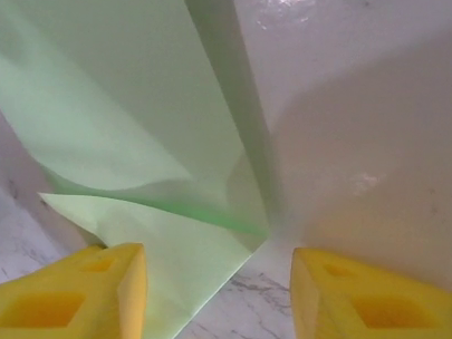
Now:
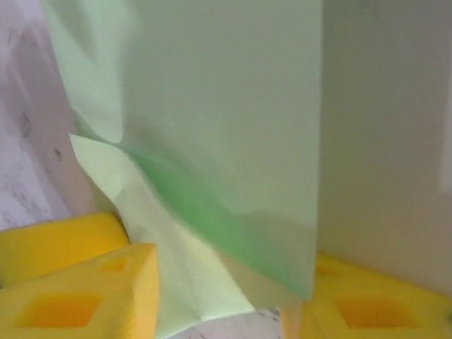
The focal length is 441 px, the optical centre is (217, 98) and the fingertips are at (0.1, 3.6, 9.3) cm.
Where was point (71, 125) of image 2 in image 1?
[45, 176]
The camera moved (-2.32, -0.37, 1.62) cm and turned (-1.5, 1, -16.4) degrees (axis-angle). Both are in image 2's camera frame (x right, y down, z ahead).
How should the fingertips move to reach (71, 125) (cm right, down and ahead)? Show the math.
In image 1: (45, 176)
Lens distortion: small
Corrected for the turn = (45, 176) rotated by (1.5, -1, 16.4) degrees = (23, 112)
Parallax in x = 23 - 71 = -48 px
Pixels from centre = 23 - 217 = -194 px
Depth = (focal length · move right - pixels from centre · move ahead) / parallax = (441 · (-2.32) - (-194) · 1.62) / (-48) = (-1023.12 - (-314.28)) / (-48) = -708.84 / (-48) = 14.8 cm
Right of the camera = (x - centre x) · depth / focal length = (71 - 217) · 14.8 / 441 = -4.9 cm
Down from the camera = (y - centre y) · depth / focal length = (125 - 98) · 14.8 / 441 = 0.9 cm
Offset = (right, down, depth) - fingertips = (-4.9, 0.9, 14.8) - (0.1, 3.6, 9.3) = (-5.0, -2.7, 5.5) cm
Between the fingers? no
